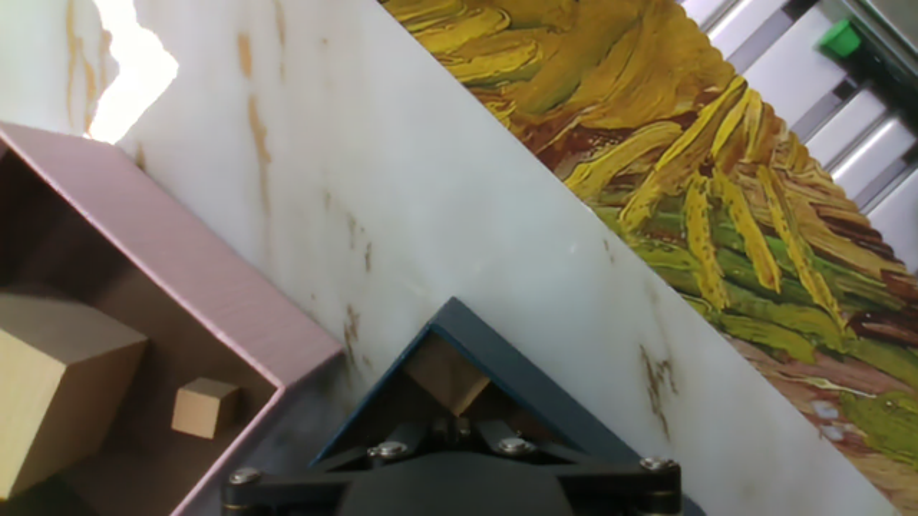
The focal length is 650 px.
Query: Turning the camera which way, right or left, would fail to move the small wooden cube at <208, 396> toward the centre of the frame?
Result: Right.
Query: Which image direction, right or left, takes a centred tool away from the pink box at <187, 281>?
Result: Right.
